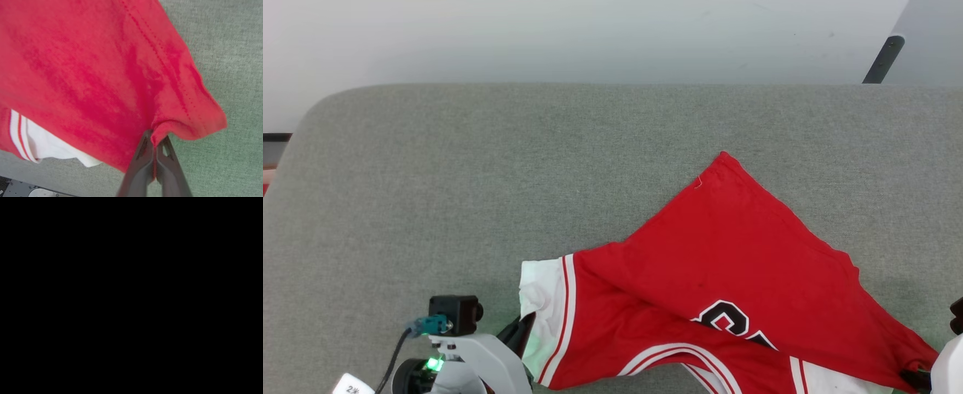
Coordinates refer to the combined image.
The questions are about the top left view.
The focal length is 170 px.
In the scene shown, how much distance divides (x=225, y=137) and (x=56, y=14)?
0.14 m

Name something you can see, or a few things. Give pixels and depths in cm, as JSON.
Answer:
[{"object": "garment", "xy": [125, 68], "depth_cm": 11.1}]

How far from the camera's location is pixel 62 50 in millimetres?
121

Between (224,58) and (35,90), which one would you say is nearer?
(224,58)

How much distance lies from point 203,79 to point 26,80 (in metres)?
0.12

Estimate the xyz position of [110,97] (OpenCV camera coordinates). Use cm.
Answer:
(-1.4, -0.1, 11.7)

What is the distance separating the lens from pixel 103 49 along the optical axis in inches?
4.44

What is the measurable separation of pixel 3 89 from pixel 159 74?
0.359ft

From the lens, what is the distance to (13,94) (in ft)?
0.41

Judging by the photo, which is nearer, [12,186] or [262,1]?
[262,1]

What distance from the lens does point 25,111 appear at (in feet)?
0.42

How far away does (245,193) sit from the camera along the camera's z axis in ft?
0.36

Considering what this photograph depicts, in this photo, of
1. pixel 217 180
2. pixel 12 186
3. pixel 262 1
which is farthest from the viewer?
pixel 12 186

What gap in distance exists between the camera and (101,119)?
120mm

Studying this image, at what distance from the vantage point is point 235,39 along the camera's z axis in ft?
0.32

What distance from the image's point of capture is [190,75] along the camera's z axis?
98mm

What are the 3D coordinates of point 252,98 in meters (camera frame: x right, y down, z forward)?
(0.078, 0.000, 0.100)

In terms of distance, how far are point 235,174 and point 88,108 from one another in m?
0.12
